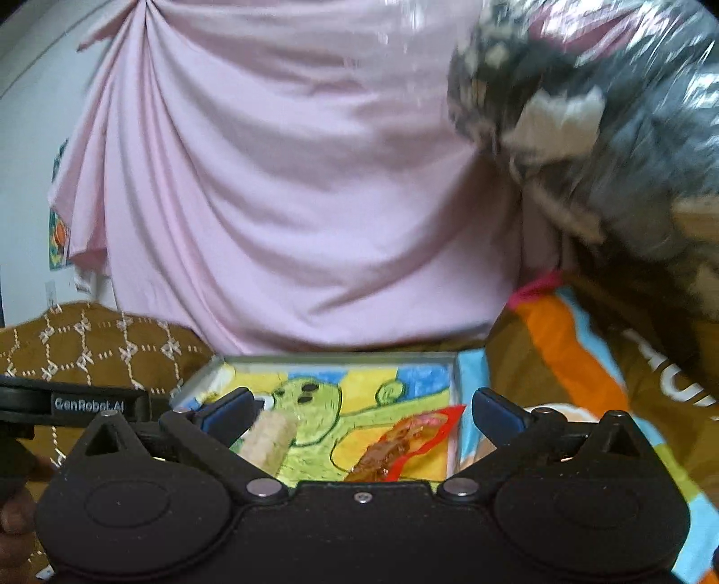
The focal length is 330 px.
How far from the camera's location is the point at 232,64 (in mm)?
491

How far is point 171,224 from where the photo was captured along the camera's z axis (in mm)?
501

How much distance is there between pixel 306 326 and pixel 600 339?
39.5cm

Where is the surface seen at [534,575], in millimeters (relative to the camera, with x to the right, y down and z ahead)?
(25, 38, 32)

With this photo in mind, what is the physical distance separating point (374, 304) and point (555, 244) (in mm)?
294

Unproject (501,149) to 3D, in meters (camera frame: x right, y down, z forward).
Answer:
(0.156, -0.182, 0.327)

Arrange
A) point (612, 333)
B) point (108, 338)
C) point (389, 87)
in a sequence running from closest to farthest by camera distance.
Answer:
point (612, 333) → point (108, 338) → point (389, 87)

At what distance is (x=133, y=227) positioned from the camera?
1.671 ft

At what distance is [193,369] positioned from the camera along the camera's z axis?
45.8 centimetres

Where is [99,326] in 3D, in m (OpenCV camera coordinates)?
(-0.427, 0.026, 0.420)

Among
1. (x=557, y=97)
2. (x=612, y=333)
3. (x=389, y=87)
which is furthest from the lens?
(x=389, y=87)

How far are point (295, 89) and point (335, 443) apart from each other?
1.885 ft

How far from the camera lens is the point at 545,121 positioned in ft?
0.79

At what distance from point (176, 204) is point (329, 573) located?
2.040 ft

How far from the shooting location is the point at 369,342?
0.47 meters

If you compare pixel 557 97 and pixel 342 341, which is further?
pixel 342 341

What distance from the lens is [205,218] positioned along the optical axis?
0.52 metres

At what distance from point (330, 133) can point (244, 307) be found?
0.31 meters

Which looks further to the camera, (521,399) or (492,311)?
(492,311)

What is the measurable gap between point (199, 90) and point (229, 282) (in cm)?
38.2

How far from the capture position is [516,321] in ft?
1.21

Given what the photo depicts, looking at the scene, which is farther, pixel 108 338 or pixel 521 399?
pixel 108 338

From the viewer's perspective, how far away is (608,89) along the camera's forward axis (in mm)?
183
